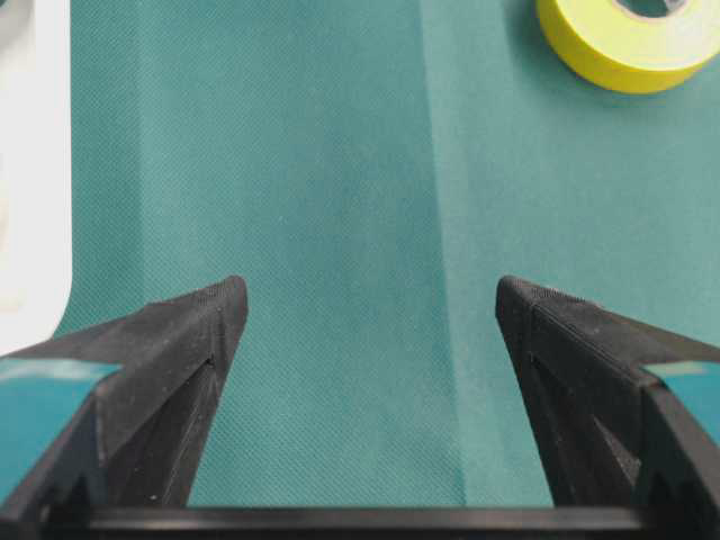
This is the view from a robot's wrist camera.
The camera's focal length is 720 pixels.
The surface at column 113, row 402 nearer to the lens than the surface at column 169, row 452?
Yes.

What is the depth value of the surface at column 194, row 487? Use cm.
Roughly 23.4 centimetres.

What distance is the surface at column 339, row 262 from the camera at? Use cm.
Roughly 25.5 centimetres.

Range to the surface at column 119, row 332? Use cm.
Roughly 12.0 centimetres.

